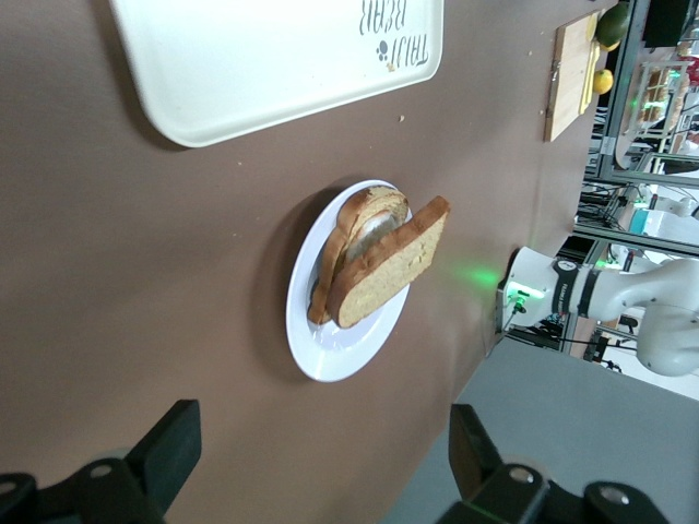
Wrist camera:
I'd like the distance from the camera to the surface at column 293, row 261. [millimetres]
The depth is 412 mm.
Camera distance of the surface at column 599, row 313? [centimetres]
Close to 92.0 cm.
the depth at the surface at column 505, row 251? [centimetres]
The camera is 94.7 cm from the surface at column 505, row 251.
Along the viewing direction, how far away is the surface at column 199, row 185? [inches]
About 12.2 in.
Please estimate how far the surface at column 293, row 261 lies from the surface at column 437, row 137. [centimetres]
About 29.3 cm.
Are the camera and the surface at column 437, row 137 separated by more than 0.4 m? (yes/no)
yes
